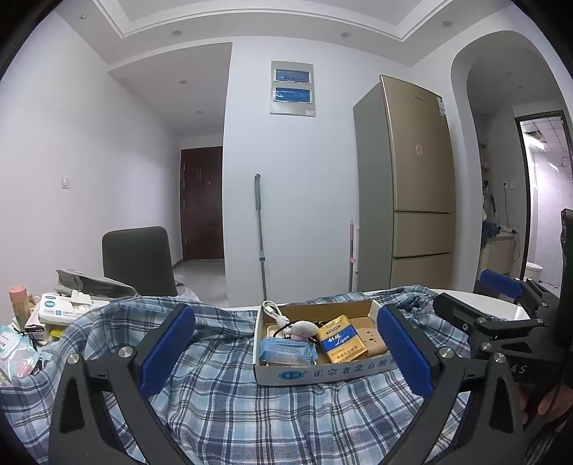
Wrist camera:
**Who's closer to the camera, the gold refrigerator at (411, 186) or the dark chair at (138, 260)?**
Out of the gold refrigerator at (411, 186) and the dark chair at (138, 260), closest to the camera is the dark chair.

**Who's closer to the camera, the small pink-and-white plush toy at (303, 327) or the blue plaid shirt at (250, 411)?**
Out of the small pink-and-white plush toy at (303, 327) and the blue plaid shirt at (250, 411), closest to the camera is the blue plaid shirt.

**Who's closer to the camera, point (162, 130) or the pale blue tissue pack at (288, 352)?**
Out of point (162, 130) and the pale blue tissue pack at (288, 352), closest to the camera is the pale blue tissue pack at (288, 352).

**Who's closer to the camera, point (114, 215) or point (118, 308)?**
Out of point (114, 215) and point (118, 308), closest to the camera is point (118, 308).

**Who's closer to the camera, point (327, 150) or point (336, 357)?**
Out of point (327, 150) and point (336, 357), closest to the camera is point (336, 357).

